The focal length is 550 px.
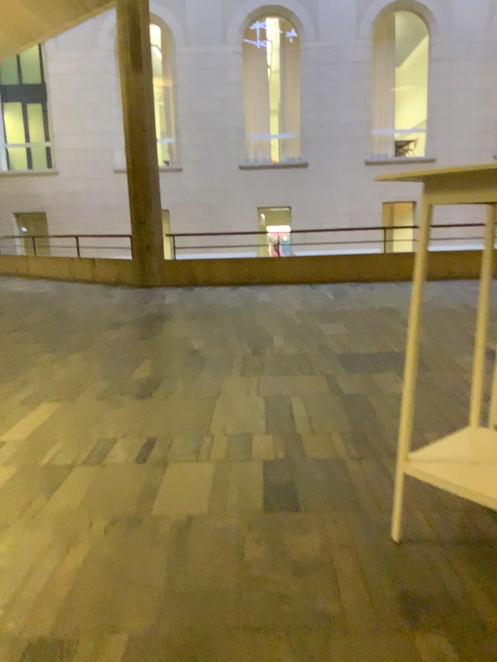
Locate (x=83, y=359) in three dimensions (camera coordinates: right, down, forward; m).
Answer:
(-1.34, 0.29, 4.46)

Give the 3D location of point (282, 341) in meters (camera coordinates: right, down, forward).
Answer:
(0.31, 0.16, 4.85)

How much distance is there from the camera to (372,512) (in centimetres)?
201

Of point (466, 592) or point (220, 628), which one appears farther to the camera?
point (466, 592)

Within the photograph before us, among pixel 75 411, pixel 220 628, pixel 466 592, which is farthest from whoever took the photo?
pixel 75 411

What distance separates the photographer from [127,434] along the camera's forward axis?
112 inches

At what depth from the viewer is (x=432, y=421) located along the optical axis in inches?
114

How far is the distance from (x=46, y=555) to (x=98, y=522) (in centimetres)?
23

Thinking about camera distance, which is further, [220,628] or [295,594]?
[295,594]

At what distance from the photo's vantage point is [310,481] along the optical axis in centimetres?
227

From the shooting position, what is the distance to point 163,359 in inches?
172

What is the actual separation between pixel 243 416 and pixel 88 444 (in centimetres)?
84

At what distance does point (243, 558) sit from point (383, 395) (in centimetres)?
179

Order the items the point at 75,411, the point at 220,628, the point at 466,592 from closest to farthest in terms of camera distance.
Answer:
the point at 220,628 → the point at 466,592 → the point at 75,411

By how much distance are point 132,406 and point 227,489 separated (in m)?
1.23

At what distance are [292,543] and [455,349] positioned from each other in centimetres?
276

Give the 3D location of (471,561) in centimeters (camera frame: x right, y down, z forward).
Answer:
(70, 75, 172)

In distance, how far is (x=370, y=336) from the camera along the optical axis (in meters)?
4.94

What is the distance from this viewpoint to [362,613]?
1.50 metres

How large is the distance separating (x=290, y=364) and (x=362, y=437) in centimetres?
142

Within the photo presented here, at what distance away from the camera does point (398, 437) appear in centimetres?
175

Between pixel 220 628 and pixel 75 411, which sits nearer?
pixel 220 628

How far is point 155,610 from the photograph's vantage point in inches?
60.6
